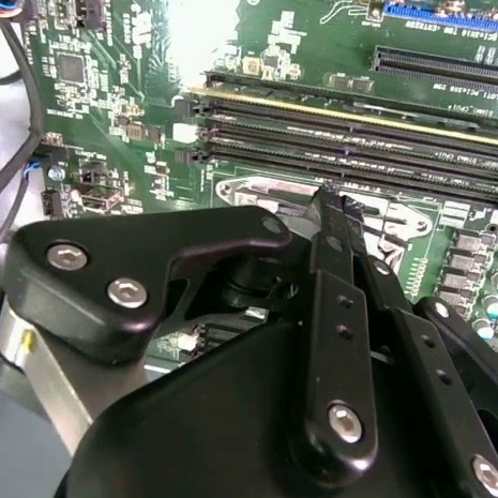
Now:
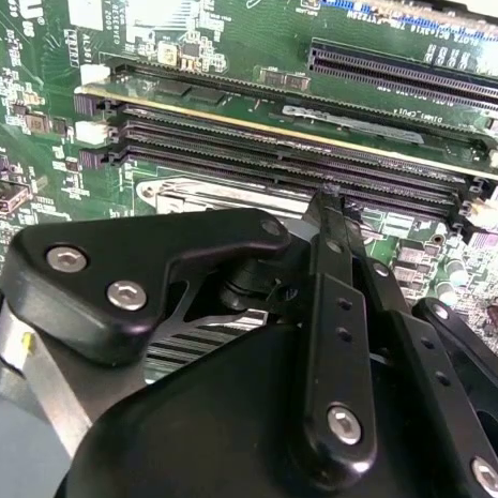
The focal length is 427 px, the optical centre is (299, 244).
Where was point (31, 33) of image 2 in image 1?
[139, 55]
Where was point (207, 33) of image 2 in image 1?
[285, 47]
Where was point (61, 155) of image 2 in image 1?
[153, 160]
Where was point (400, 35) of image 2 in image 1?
[452, 40]
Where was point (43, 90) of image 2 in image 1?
[143, 103]
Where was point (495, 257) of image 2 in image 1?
out of view
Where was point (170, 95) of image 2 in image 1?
[259, 94]
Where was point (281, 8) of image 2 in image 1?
[349, 22]
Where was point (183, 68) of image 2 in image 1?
[264, 77]
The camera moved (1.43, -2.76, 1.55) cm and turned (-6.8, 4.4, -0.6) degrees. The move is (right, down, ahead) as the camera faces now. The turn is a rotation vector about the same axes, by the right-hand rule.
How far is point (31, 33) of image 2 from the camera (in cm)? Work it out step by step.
Same point in image 1: (139, 55)
Lens distortion: small
Without the rotation = (139, 55) rotated by (6.8, -4.4, 0.6) degrees = (91, -19)
Parallax in x = 91 - 31 = 60 px
Pixels from centre = 91 - 299 = -208 px
Depth = (focal length × move right - pixels from centre × move ahead) / parallax = (427 × 1.43 - (-208) × 1.55) / 60 = (610.61 - (-322.4)) / 60 = 933.01 / 60 = 15.6 cm
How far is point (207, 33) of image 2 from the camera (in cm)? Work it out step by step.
Same point in image 1: (285, 47)
Lens distortion: small
Without the rotation = (285, 47) rotated by (6.8, -4.4, 0.6) degrees = (252, -20)
Parallax in y = -20 - 33 = -53 px
Pixels from centre = -20 - 244 = -264 px
Depth = (focal length × move down - pixels from centre × move ahead) / parallax = (427 × (-2.76) - (-264) × 1.55) / (-53) = (-1178.52 - (-409.2)) / (-53) = -769.32 / (-53) = 14.5 cm
